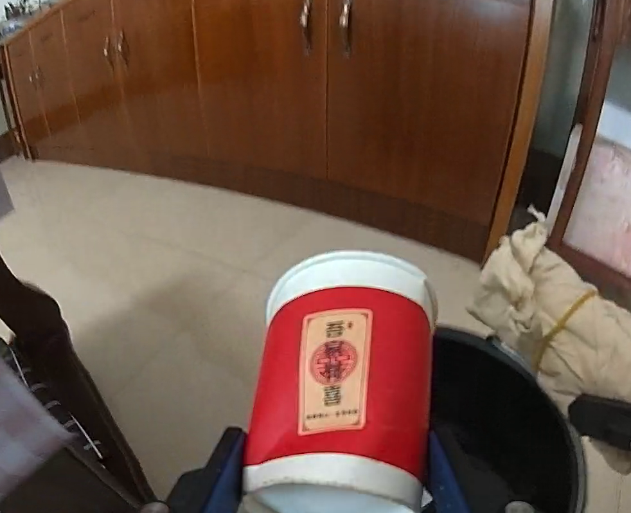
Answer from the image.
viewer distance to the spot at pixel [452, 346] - 12.5 inches
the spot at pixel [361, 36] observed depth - 26.8 inches
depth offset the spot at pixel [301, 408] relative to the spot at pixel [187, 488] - 0.8 inches
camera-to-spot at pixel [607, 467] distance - 15.8 inches
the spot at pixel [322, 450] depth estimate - 3.4 inches
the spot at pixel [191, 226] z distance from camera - 38.1 inches
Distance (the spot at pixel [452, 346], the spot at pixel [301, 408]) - 10.0 inches
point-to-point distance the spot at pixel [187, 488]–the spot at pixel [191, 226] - 37.1 inches
